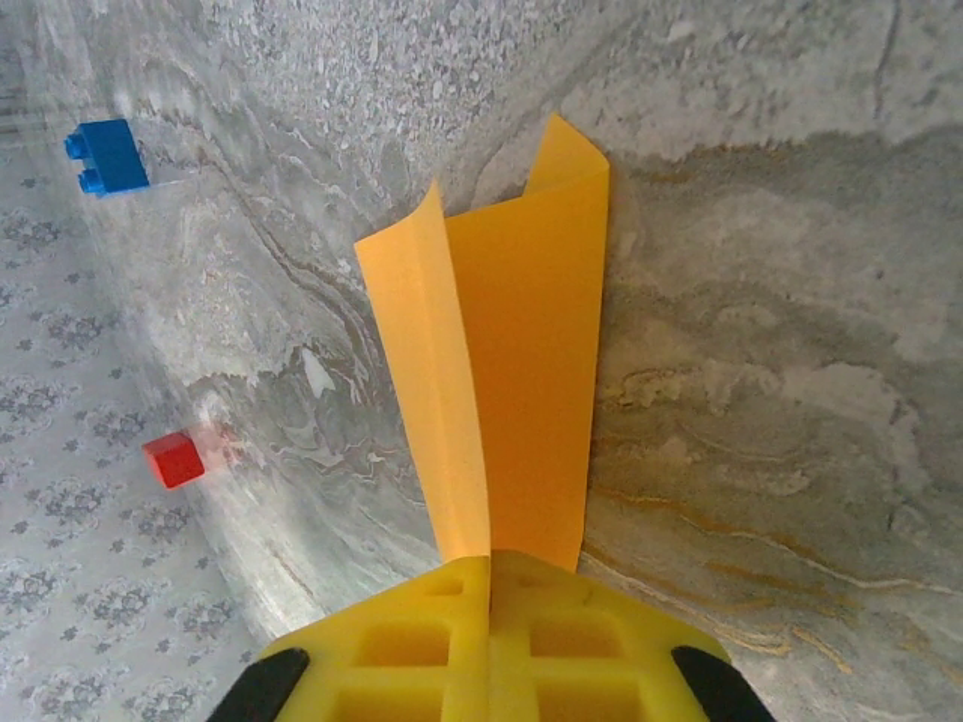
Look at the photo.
The gap from the gripper tips to the small red block at pixel x=172, y=455 is around 44.2cm.
Distance from the claw tips to the orange-yellow paper at pixel x=486, y=294 is estimated at 4.6cm.
